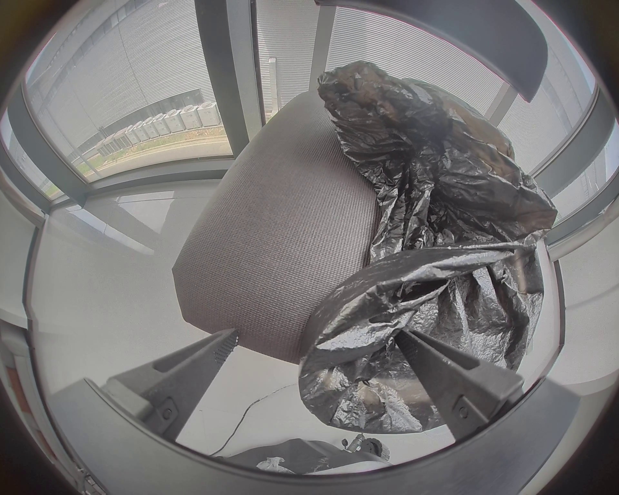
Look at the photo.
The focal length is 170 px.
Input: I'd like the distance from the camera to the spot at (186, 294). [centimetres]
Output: About 10.4 centimetres
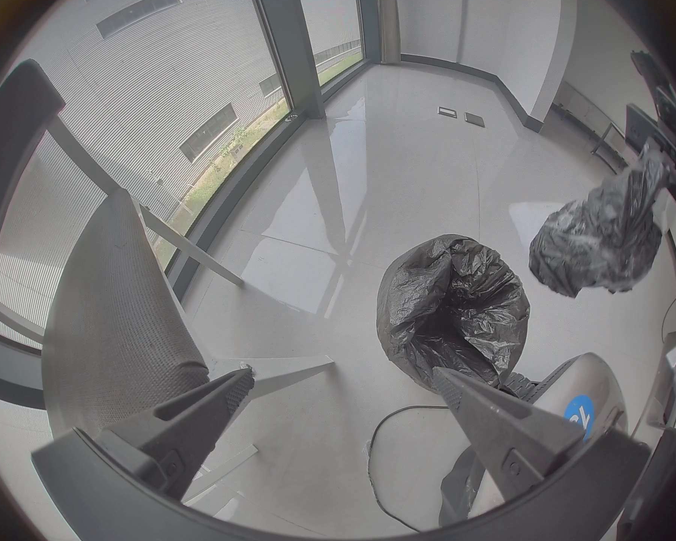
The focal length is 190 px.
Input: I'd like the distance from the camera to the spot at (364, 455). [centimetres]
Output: About 35.1 centimetres
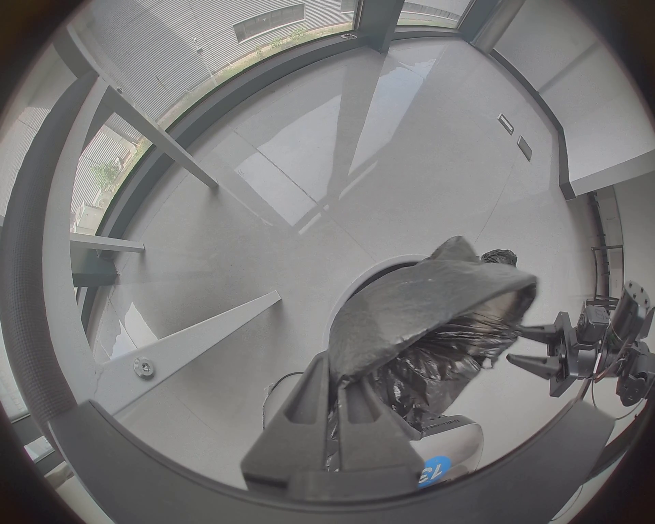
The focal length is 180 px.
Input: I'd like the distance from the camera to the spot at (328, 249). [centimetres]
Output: About 44.3 centimetres
